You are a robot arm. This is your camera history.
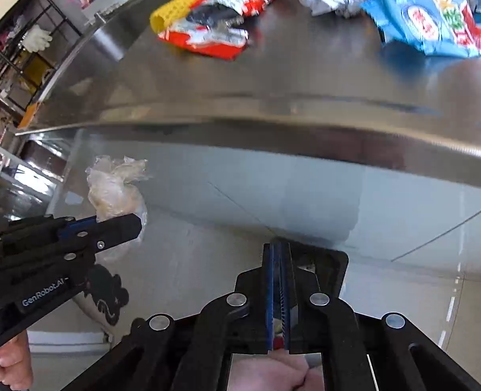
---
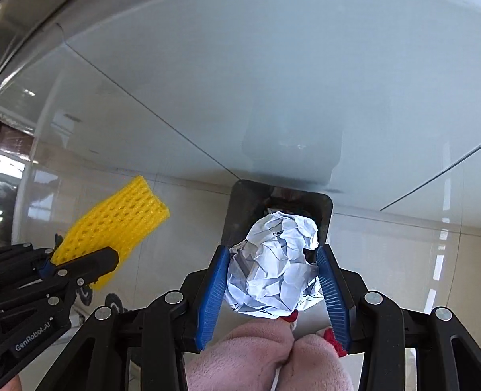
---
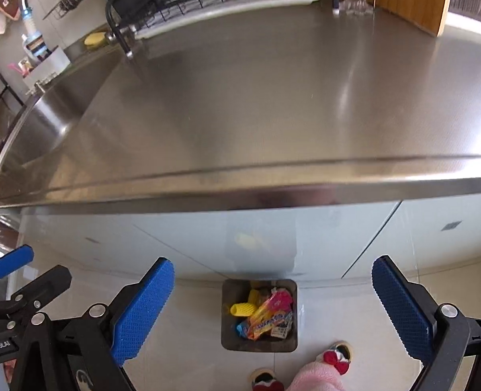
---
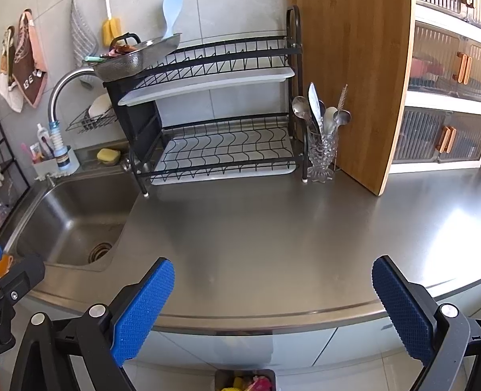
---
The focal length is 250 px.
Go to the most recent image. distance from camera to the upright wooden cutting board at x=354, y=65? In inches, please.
15.7

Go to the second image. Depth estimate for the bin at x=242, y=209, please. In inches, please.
20.8

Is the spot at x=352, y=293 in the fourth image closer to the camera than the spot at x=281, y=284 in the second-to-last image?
yes

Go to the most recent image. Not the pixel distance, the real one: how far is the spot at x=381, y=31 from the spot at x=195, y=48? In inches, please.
18.5

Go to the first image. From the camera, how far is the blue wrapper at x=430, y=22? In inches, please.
3.7

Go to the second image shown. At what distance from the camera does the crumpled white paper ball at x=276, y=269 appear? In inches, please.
4.0

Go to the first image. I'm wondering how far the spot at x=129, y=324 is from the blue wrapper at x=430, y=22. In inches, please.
56.6

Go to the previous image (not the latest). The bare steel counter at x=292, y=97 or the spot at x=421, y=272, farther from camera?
spot at x=421, y=272

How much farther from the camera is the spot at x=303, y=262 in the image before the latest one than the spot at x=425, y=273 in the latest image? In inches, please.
7.3

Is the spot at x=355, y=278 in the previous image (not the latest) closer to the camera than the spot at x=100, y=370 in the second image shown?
no

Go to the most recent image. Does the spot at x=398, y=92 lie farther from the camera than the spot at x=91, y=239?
no

